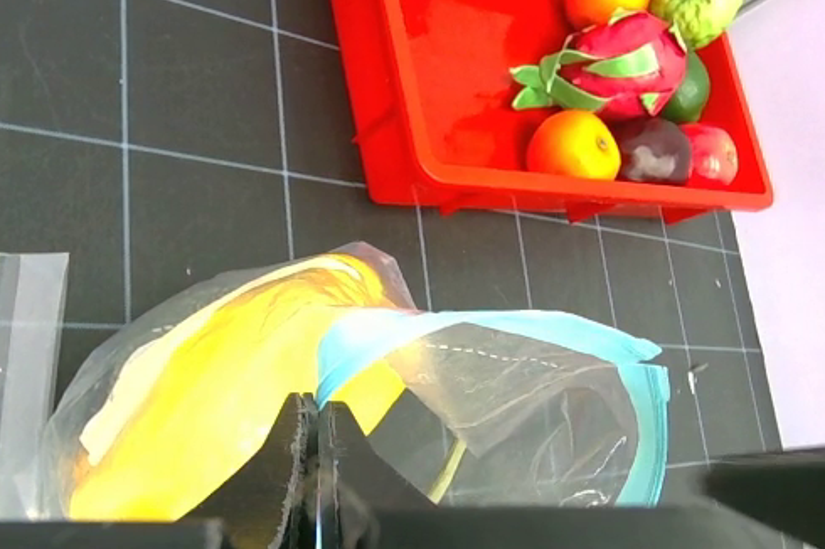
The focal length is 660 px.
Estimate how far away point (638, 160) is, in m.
0.547
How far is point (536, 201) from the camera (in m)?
0.518
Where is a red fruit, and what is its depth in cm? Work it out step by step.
Location: (714, 157)
Opposite edges: (706, 126), (717, 184)
Size in the image = √((717 - 706)² + (184 - 126)²) = 59 px
Actual size ≈ 5.4 cm
Depth = focal length · actual size / size in the image = 660 · 5.4 / 59 = 60.4 cm
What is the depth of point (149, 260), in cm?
37.5
